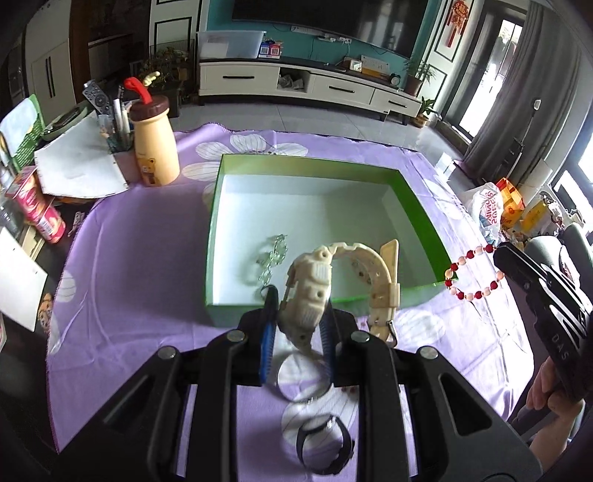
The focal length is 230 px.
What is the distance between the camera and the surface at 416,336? 9.7 in.
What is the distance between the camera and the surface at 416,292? 8.4 in.
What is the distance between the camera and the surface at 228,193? 13.1 in.
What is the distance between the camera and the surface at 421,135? 79.1 in.
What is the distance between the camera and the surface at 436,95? 75.5 in.
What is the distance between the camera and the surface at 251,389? 7.3 in.
